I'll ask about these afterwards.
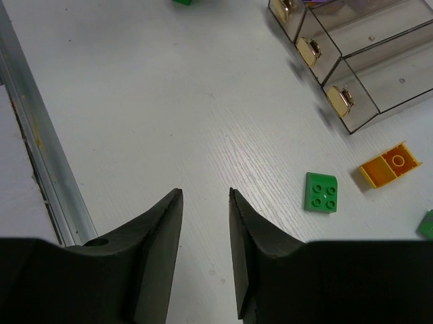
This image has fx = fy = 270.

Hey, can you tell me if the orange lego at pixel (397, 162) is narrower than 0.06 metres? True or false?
true

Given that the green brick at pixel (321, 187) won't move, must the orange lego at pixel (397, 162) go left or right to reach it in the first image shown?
left

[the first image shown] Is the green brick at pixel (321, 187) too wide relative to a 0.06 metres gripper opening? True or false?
false

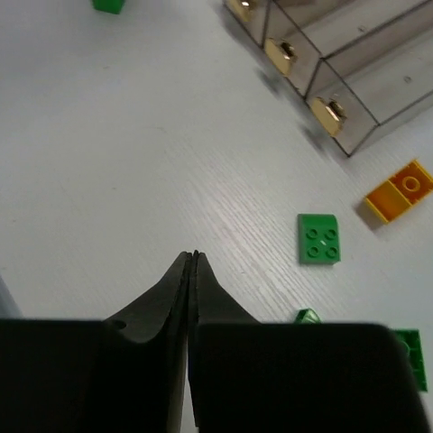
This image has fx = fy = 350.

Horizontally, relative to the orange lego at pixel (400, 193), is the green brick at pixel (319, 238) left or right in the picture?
left

